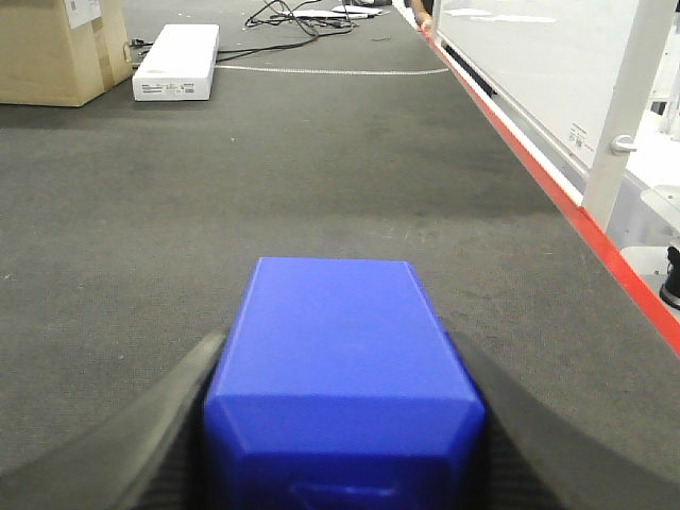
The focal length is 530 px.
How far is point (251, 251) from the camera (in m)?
0.573
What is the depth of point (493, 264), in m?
0.566
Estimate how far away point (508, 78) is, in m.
1.032
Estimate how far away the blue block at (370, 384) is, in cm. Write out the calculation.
Physical span ≈ 4.5 cm
Endpoints: (211, 384), (471, 384)
Span in pixels = 471 - 211 = 260 px
Depth = focal length * physical span / span in pixels = 530 * 4.5 / 260 = 9.2 cm
